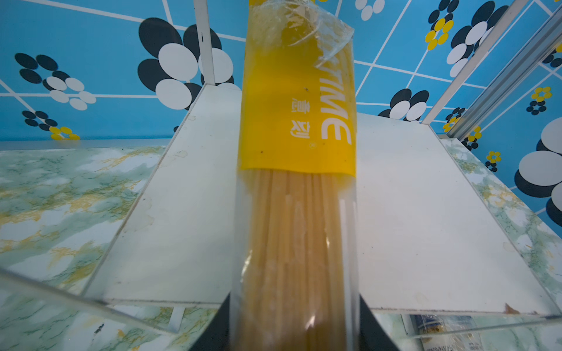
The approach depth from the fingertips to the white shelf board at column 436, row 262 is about 0.032 m.
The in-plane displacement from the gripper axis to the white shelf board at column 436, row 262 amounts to 0.102 m right and 0.034 m down.
